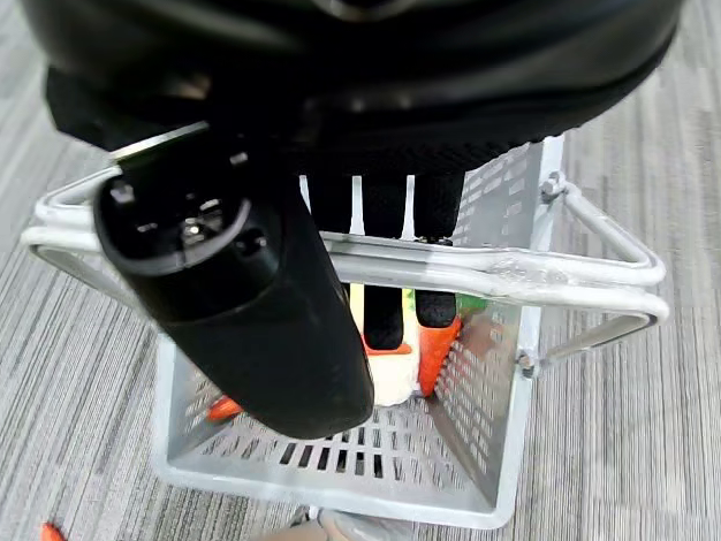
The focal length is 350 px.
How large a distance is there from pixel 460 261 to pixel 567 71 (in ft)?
0.221

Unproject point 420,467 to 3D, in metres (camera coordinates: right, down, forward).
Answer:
(0.058, 0.190, 0.330)

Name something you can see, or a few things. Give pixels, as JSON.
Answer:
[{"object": "wire basket", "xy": [488, 409]}]

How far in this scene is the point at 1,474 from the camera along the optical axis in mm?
542

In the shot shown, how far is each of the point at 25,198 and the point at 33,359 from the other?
355 millimetres

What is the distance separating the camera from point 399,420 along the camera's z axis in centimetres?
39.7

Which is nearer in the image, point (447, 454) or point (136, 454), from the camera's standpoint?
point (447, 454)

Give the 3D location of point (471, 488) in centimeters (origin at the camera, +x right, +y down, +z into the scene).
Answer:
(9.6, 18.8, 29.6)

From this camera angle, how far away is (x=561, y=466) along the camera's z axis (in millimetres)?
544

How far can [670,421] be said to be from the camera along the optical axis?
0.567 meters

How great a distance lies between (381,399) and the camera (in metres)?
0.429

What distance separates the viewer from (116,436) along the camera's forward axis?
1.851ft

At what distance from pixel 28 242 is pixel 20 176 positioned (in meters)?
0.894

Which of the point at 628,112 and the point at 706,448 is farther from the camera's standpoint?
the point at 628,112

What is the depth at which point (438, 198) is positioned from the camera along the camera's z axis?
114 mm

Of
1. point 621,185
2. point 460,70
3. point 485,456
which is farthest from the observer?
point 621,185

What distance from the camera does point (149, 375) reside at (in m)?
0.600

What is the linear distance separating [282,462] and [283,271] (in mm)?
311
